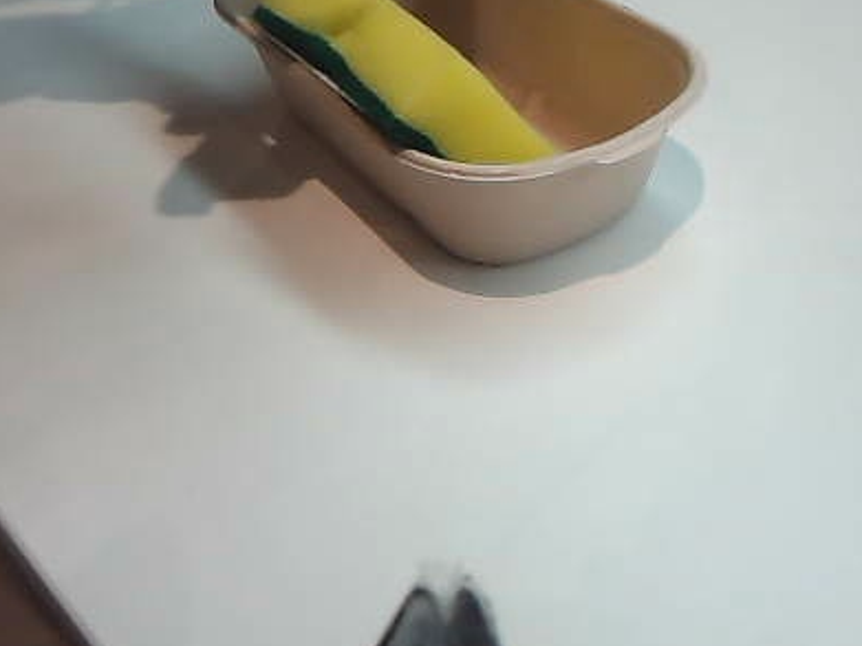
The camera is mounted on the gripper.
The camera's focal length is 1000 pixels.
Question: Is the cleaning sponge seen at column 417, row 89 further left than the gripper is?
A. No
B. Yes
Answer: B

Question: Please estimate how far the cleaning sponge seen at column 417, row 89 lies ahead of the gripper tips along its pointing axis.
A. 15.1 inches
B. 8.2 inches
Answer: B

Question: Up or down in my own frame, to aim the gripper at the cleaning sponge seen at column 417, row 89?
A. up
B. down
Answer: B

